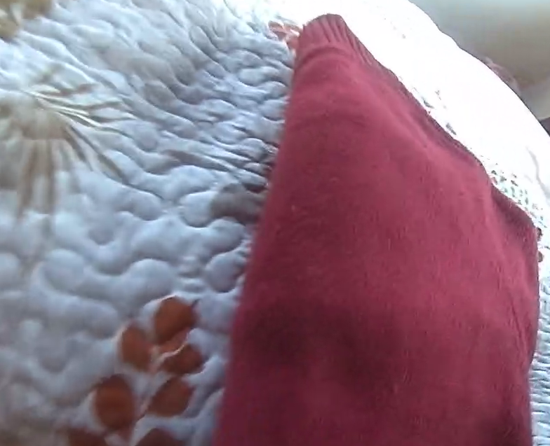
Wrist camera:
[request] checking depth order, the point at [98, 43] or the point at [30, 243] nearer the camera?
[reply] The point at [30, 243].
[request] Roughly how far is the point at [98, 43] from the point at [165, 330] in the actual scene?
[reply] About 22.6 cm.
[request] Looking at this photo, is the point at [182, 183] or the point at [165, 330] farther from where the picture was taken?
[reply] The point at [182, 183].
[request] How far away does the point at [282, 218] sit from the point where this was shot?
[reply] About 25.0 cm.
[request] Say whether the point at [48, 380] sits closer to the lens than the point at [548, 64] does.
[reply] Yes.
